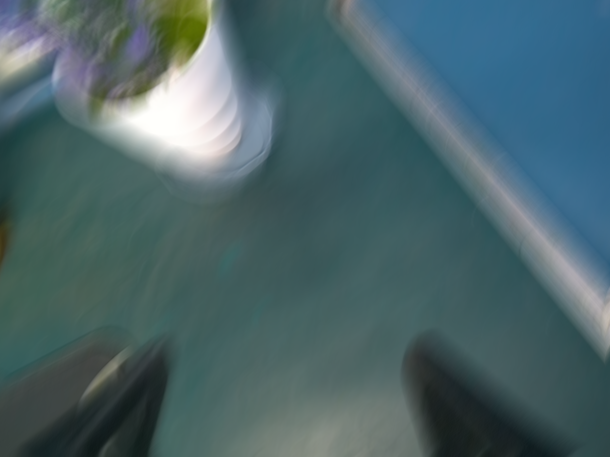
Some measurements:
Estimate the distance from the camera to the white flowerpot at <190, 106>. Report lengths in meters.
0.177 meters
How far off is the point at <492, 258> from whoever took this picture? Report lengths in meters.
0.242 meters
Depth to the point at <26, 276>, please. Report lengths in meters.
0.261 meters
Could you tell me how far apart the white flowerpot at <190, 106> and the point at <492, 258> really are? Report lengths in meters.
0.277 meters
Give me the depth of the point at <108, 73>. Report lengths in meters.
0.168 meters
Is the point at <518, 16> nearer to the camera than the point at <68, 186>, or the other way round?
the point at <518, 16>
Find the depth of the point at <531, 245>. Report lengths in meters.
0.244 meters
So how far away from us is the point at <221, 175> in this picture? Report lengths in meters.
0.269 meters
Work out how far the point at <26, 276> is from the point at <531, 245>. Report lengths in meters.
0.511 meters
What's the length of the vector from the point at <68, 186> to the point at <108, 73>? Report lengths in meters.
0.202 meters
